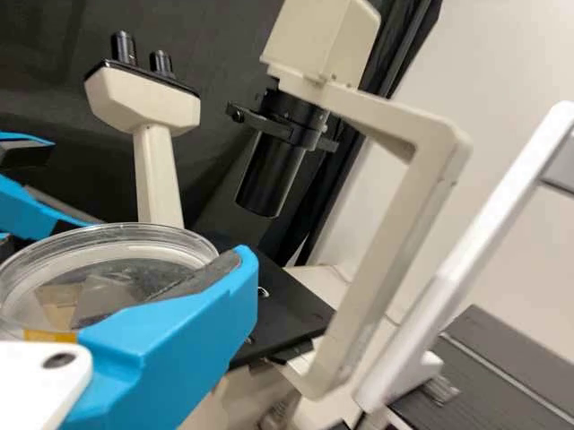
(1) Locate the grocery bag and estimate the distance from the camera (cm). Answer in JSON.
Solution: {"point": null, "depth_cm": null}
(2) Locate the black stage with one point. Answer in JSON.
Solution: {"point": [291, 308]}
